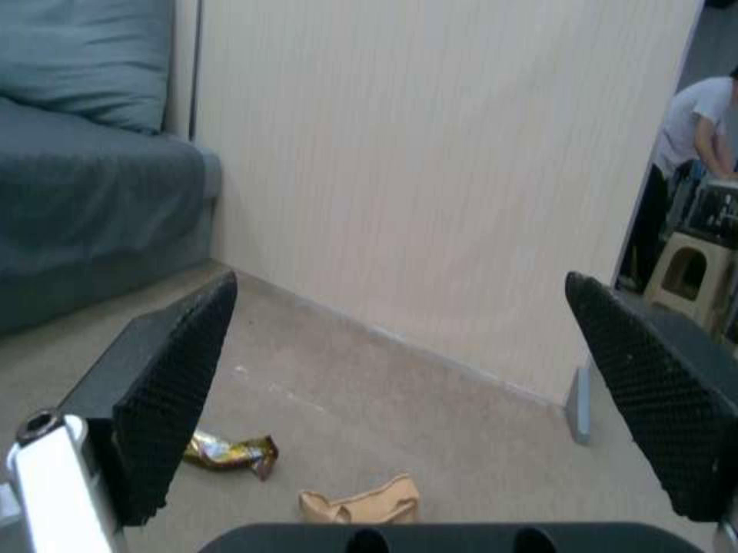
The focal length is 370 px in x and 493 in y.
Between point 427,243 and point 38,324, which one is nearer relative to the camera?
point 38,324

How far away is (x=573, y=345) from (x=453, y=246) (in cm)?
40.2

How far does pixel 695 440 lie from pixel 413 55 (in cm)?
107.1

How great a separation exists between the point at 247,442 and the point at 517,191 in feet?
2.718

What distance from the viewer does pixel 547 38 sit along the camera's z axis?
93.2cm

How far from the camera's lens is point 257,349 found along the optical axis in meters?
0.944

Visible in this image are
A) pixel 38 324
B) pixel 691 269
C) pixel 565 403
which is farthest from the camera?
pixel 691 269

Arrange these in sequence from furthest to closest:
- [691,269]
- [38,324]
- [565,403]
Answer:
[691,269] > [565,403] > [38,324]

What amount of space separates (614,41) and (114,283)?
131.4cm

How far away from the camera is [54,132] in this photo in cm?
82.8

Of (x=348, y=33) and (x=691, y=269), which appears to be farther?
(x=691, y=269)

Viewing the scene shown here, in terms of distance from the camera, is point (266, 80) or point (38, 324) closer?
point (38, 324)

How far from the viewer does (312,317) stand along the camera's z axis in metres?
1.166

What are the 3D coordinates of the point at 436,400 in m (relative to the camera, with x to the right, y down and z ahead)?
(0.175, 0.233, 0.970)

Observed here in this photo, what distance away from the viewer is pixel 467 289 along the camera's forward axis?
1118mm

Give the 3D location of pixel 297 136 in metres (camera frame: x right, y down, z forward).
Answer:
(-0.219, -0.336, 1.158)

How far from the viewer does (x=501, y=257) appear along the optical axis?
1.074 metres

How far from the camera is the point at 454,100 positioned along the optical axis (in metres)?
1.023

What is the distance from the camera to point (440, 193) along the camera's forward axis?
1084mm

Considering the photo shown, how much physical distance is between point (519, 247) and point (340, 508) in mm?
758

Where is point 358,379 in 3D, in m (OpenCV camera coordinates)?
(-0.026, 0.188, 0.955)

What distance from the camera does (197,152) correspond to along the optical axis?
113.0 centimetres

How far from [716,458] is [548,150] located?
3.419 feet
